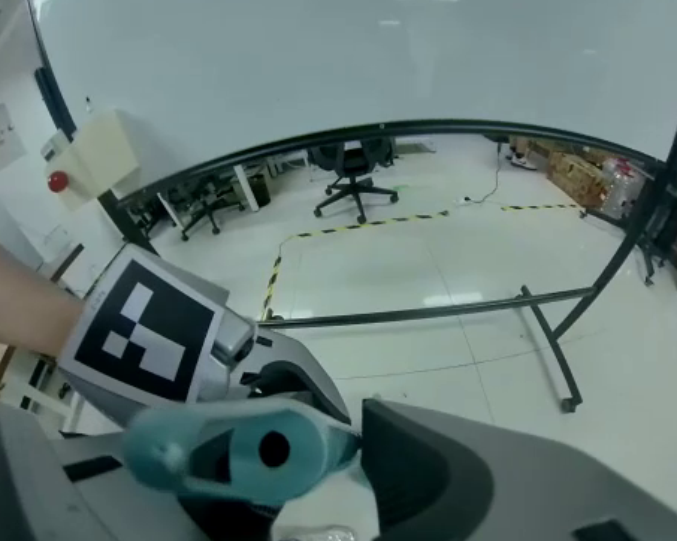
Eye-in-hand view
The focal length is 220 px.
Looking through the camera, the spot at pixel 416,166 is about 2.195 m away.
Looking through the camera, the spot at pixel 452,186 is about 1.787 m away.
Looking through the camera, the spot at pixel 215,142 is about 0.267 m away.
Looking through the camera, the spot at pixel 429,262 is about 1.178 m away.
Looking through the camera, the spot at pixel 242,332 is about 0.126 m away.
